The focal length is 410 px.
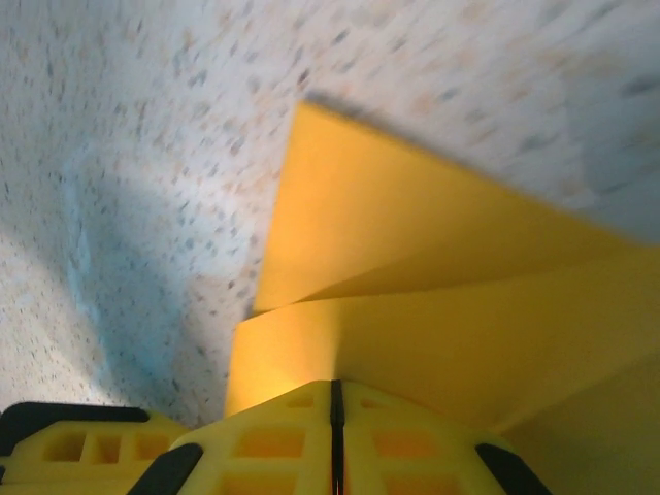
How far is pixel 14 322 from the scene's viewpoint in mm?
243

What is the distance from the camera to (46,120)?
0.149 meters

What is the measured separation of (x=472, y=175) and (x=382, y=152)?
0.017 m

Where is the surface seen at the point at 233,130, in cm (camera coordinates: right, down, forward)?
(-2.3, -2.8, 9.4)

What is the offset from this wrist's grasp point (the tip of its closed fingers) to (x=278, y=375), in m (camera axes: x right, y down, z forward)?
(-0.015, -0.003, 0.010)

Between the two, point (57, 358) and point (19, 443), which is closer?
point (19, 443)

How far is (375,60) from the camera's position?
70 millimetres

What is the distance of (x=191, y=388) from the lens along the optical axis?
0.448ft

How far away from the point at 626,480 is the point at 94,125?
0.160 metres

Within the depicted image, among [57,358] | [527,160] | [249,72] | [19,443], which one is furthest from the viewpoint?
[57,358]

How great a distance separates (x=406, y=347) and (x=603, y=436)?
3.3 centimetres

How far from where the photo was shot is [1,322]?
262 millimetres

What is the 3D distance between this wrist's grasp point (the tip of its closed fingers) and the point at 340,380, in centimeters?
0.7

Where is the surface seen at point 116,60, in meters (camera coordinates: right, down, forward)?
(-0.062, -0.055, 0.115)

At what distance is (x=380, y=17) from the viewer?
67 millimetres

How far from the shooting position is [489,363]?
0.069 m

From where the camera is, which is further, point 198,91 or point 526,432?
point 198,91

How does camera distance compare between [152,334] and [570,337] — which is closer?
[570,337]

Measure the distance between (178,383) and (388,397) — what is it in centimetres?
9.1

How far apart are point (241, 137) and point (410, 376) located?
0.064m

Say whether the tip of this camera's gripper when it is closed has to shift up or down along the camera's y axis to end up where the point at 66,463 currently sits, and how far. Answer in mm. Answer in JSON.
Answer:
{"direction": "down", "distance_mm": 24}

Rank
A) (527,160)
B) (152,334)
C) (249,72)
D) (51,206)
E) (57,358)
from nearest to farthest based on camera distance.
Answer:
1. (527,160)
2. (249,72)
3. (152,334)
4. (51,206)
5. (57,358)

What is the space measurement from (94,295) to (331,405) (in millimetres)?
132

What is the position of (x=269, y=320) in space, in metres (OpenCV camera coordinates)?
(-0.015, 0.017, 0.101)

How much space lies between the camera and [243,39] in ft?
0.280

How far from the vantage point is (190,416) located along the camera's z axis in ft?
0.467

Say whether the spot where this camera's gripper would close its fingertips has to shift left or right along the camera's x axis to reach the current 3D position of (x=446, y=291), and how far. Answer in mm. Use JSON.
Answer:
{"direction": "right", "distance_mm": 19}
